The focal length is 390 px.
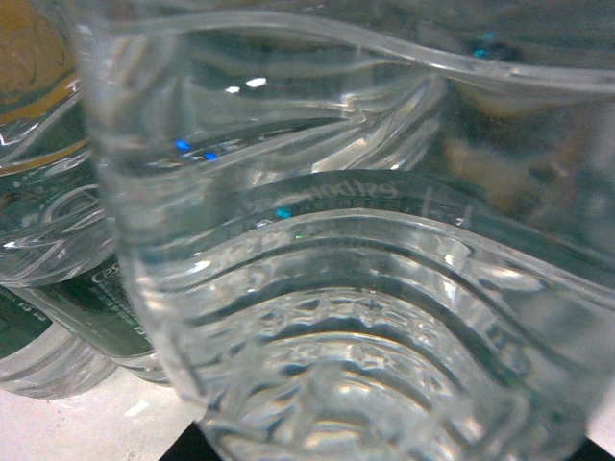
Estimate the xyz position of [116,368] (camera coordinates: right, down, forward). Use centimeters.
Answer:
(-10.4, 6.9, 20.1)

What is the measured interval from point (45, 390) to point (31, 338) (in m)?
0.053

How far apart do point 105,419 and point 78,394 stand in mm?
19

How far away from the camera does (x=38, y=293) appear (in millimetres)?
112

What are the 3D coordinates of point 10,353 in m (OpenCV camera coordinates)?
(-0.113, 0.043, 0.141)

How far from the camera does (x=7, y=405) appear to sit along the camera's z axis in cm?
19.4

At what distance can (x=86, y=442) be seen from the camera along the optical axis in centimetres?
18.0

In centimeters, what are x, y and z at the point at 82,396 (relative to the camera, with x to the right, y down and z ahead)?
(-11.8, 8.0, 19.4)

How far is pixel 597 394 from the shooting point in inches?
6.55

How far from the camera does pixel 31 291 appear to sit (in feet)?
0.366

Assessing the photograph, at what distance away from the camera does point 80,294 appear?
0.112m

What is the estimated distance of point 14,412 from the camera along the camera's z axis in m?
0.192

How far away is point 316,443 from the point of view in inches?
3.65

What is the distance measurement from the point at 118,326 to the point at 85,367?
0.065 metres

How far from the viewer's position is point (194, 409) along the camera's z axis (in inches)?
7.30
